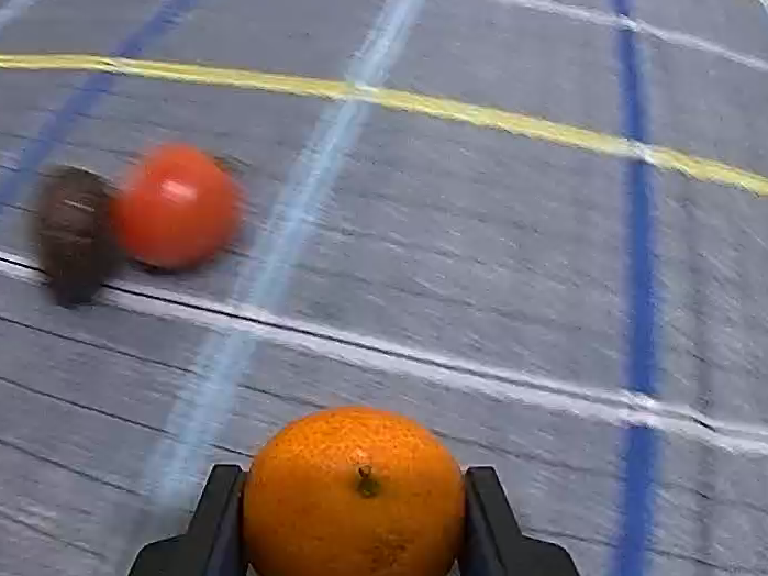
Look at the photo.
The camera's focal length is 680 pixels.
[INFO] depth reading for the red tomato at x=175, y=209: 16.9 centimetres
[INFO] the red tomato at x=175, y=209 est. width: 3.4 centimetres
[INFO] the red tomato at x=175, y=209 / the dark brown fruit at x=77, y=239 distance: 2.7 centimetres
